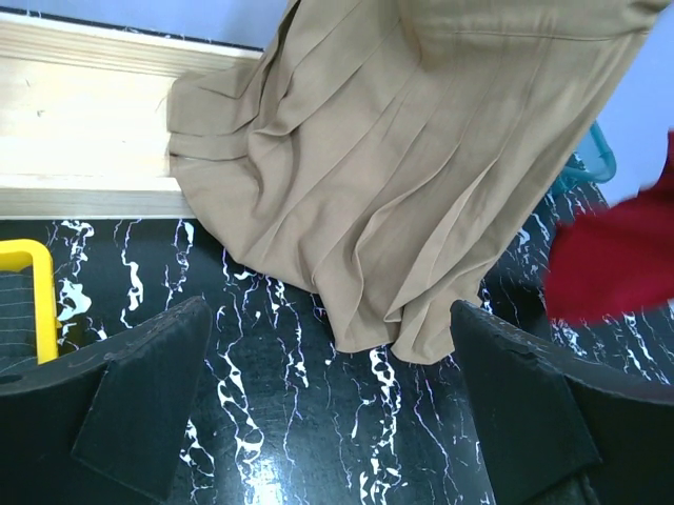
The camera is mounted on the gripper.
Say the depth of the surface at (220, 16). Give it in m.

0.59 metres

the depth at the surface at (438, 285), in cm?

43 centimetres

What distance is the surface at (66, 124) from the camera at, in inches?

18 inches

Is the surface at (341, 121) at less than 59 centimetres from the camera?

Yes

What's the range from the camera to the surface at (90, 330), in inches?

15 inches

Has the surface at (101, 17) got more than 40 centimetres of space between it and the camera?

Yes

